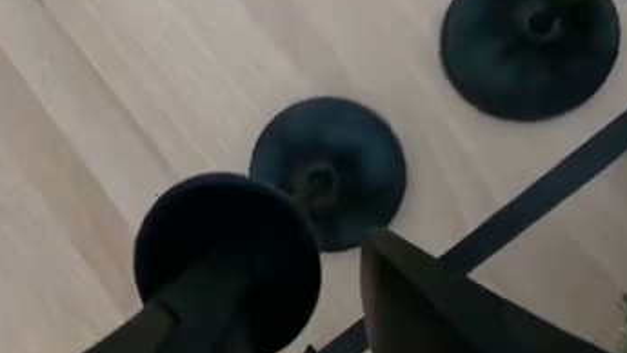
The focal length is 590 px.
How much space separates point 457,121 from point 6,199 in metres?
0.367

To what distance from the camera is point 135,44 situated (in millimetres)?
280

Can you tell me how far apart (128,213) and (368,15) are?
260mm

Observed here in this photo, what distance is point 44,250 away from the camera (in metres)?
0.447

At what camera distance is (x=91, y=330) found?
1.449 feet

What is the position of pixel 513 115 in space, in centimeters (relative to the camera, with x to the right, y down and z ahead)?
(8.1, -2.5, 24.9)

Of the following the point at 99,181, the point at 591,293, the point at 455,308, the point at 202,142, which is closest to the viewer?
the point at 455,308

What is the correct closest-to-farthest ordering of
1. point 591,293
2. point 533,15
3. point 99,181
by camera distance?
point 533,15 < point 591,293 < point 99,181

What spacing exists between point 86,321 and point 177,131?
23.9 centimetres

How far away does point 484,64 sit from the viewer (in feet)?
0.809

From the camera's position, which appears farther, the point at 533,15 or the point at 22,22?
the point at 22,22

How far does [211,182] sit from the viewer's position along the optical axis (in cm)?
10.1

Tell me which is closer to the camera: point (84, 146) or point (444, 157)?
point (444, 157)

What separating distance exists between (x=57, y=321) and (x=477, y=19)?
37.8 cm

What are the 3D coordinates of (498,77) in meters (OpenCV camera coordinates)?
(0.074, -0.041, 0.246)

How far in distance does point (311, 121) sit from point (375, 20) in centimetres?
5.3

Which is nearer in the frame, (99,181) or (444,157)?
(444,157)

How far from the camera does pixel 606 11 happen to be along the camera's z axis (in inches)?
9.49

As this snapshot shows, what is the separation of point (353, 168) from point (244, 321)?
0.175 metres

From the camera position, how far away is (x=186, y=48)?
0.276 m

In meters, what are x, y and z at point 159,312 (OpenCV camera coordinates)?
(-0.019, 0.016, 0.070)

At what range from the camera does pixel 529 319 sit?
7.3 centimetres

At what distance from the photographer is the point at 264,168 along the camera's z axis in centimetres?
26.4
